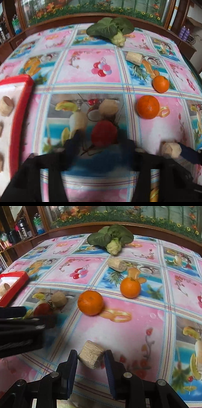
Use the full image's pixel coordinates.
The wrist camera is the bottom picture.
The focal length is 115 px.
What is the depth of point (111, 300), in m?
0.177
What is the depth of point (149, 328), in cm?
14.2
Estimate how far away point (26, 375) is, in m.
0.130
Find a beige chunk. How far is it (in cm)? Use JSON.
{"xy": [91, 356], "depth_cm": 10.7}
